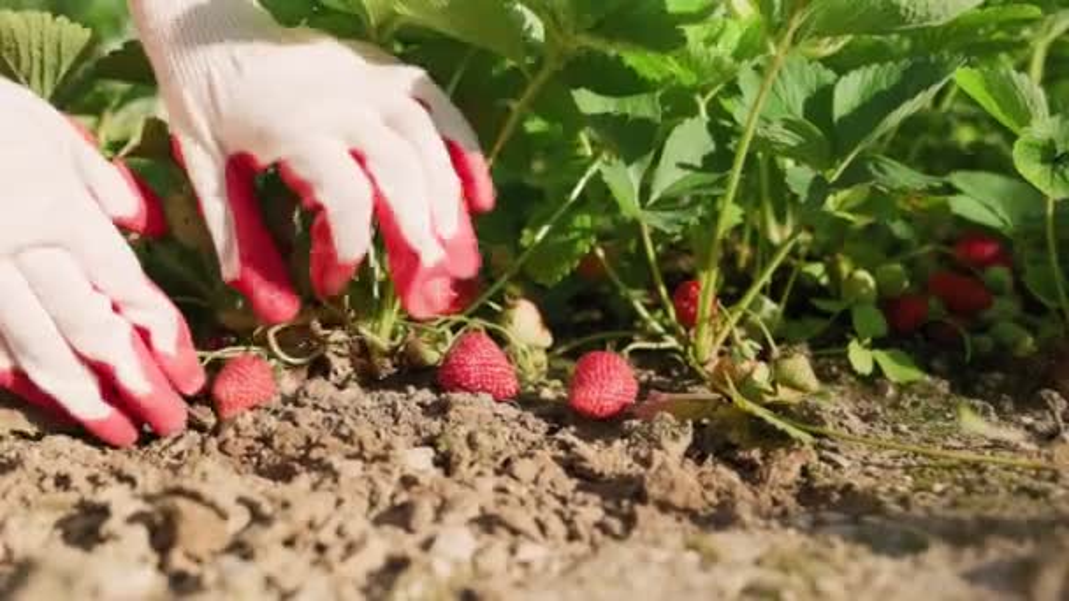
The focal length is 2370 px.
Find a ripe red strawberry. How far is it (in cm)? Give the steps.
Location: (479, 368)
Opposite edges: (445, 355), (519, 383)
Apparent span = √((519 - 445)² + (383 - 355)²) = 79 px
Actual span ≈ 3.2 cm
Distance from the camera = focal length · actual span / apparent span = 2370 · 3.2 / 79 = 96.0 cm
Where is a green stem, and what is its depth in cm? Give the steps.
Location: (878, 440)
Opposite edges: (663, 398), (1057, 468)
Apparent span = √((1057 - 663)² + (468 - 398)²) = 400 px
Actual span ≈ 15.2 cm
Distance from the camera = focal length · actual span / apparent span = 2370 · 15.2 / 400 = 90.1 cm
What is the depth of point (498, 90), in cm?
99.0
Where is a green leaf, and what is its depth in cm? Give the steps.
Location: (883, 99)
Opposite edges: (836, 130), (953, 62)
Apparent span = √((953 - 836)² + (130 - 62)²) = 135 px
Actual span ≈ 5.5 cm
Distance from the camera = focal length · actual span / apparent span = 2370 · 5.5 / 135 = 96.6 cm
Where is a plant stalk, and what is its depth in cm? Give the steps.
Location: (730, 197)
Opposite edges: (698, 359), (797, 14)
Apparent span = √((797 - 698)² + (359 - 14)²) = 359 px
Actual span ≈ 15.1 cm
Distance from the camera = focal length · actual span / apparent span = 2370 · 15.1 / 359 = 99.7 cm
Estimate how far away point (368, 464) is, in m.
0.882
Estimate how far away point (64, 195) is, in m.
0.913
